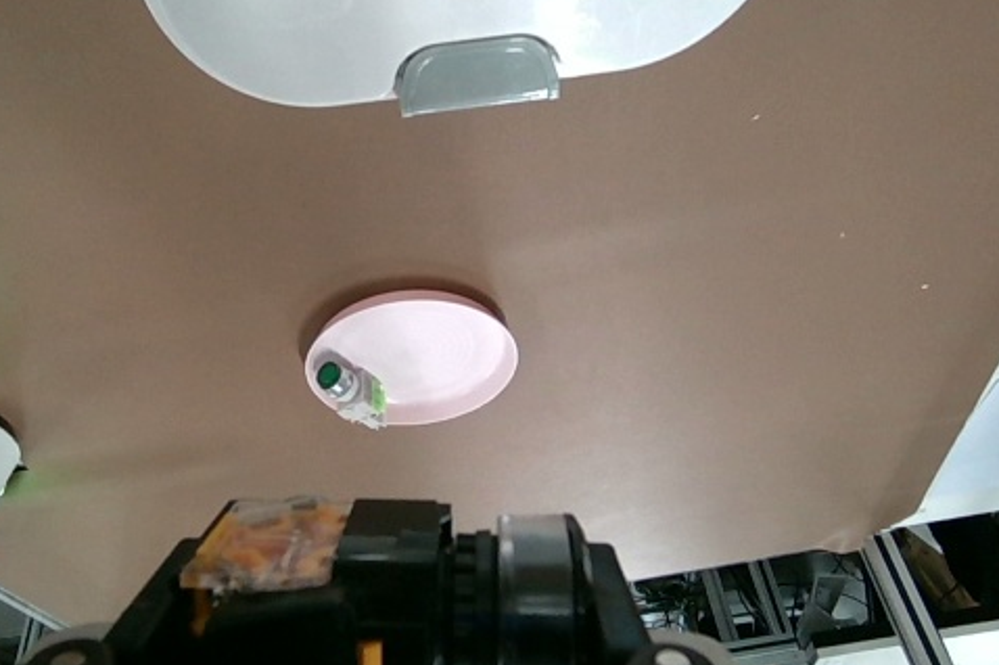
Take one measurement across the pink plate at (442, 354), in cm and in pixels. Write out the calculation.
Actual size ≈ 18.2 cm
Edges: (306, 357), (517, 357)
Apparent size = 517 - 306 = 211 px
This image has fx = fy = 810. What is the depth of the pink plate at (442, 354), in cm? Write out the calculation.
Depth = focal length * actual size / apparent size = 810 * 18.2 / 211 = 69.9 cm
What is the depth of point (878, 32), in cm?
50.7
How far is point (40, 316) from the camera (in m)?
0.63
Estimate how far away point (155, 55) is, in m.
0.47
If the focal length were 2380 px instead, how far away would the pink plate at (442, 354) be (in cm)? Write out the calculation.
Depth = focal length * actual size / apparent size = 2380 * 18.2 / 211 = 205.3 cm
